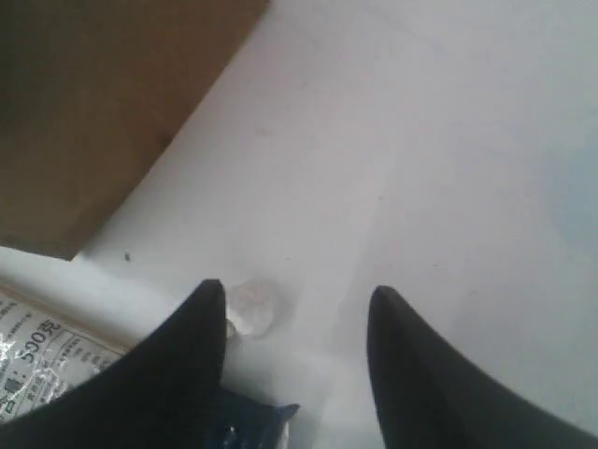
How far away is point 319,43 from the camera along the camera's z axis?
0.192 meters

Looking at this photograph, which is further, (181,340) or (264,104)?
(264,104)

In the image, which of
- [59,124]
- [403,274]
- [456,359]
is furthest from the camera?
[403,274]

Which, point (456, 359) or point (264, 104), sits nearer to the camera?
point (456, 359)

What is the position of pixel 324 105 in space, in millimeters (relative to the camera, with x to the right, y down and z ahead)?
(11, -40, 186)

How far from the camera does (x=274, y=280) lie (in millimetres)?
174

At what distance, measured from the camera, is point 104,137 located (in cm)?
15.4

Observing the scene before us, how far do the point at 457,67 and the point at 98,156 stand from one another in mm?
138

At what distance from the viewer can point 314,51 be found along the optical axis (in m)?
0.192

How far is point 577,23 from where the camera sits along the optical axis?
0.178 m

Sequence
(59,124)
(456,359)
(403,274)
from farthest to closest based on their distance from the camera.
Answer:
(403,274)
(59,124)
(456,359)

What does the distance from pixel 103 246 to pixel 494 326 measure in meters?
0.151

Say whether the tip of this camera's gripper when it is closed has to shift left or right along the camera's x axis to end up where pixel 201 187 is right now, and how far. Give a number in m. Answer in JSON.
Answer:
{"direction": "left", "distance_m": 0.038}

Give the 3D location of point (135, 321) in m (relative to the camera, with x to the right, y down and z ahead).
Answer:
(-0.062, 0.045, 0.178)

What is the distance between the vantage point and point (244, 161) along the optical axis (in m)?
0.186

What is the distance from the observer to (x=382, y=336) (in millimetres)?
103

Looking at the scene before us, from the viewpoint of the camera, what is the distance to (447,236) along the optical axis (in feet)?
0.553

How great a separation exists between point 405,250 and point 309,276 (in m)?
0.037

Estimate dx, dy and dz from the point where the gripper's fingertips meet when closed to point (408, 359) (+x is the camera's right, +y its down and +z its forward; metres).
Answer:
(0.021, -0.003, -0.033)

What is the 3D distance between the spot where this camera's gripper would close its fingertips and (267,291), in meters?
0.055

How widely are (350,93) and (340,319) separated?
3.49 inches

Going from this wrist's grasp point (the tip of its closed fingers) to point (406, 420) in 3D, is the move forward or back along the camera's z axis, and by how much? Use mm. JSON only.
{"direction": "back", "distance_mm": 34}

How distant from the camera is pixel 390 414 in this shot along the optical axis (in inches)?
3.85

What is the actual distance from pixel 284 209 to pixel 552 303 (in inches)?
3.92

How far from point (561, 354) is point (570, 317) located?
1.3cm

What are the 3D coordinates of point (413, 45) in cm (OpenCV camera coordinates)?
(4.7, -6.4, 18.6)

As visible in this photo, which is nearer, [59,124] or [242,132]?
[59,124]
